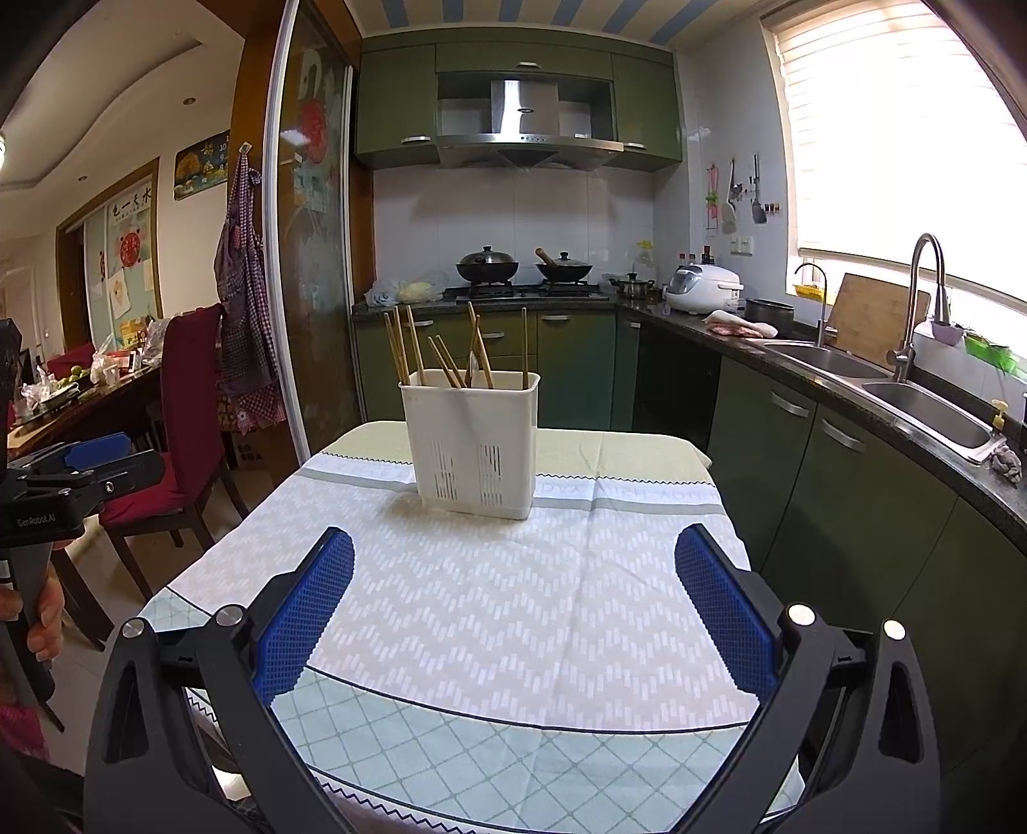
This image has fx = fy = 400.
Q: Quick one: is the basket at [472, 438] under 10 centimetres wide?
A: No.
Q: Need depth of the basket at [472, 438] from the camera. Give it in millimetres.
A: Around 405 millimetres.
